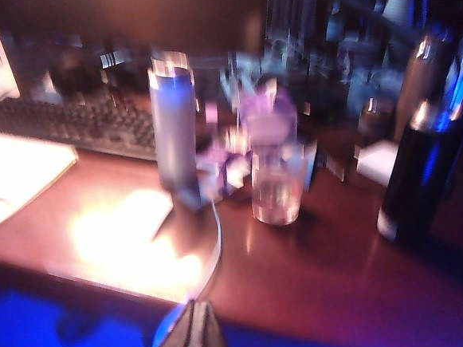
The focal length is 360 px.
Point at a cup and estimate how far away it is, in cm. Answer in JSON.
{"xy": [278, 167], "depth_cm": 51.1}
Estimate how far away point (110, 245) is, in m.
0.480
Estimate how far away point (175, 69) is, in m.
0.524
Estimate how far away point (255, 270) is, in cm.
45.1
